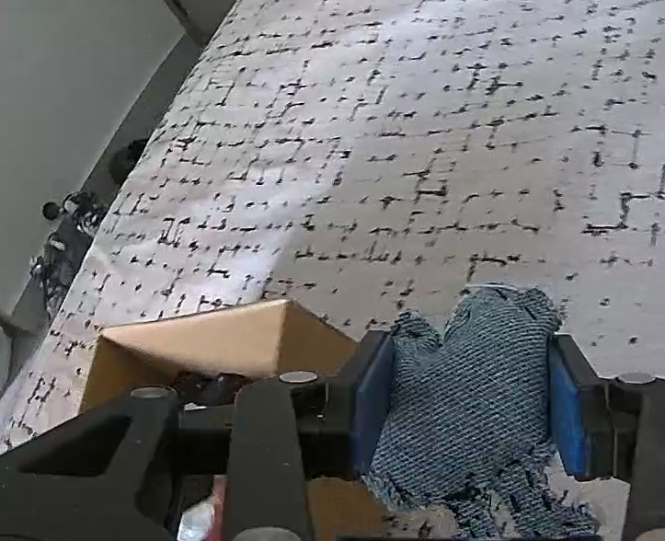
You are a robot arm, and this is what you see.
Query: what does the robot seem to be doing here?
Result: It seems to be moving a piece of blue-grey fabric, maybe to or from the box.
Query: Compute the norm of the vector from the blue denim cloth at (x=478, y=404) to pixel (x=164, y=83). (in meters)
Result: About 1.759 m, straight-line.
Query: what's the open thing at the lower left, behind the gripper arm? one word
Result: Box
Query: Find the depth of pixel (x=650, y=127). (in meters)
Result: 0.356 m, roughly.
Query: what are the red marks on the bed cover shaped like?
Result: The marks are black, not red; they're broken lines and dots.
